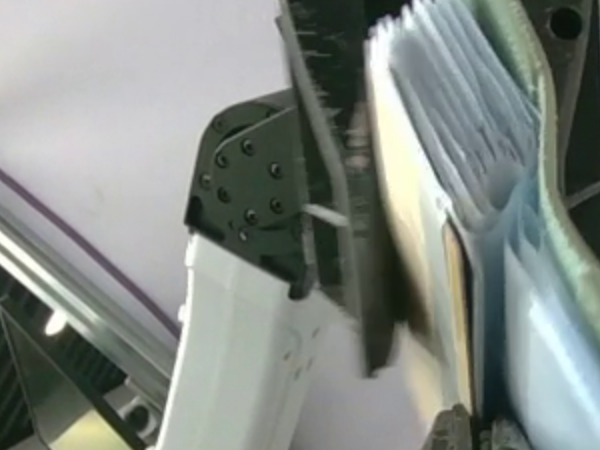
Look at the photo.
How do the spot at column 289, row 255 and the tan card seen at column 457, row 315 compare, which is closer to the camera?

The tan card seen at column 457, row 315.

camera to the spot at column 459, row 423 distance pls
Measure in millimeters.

129 mm.

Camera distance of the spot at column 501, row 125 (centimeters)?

14.5 cm.

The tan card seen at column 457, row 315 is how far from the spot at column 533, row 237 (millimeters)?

18 mm.

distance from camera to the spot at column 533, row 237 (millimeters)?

136 mm.

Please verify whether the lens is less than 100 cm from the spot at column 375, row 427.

Yes.

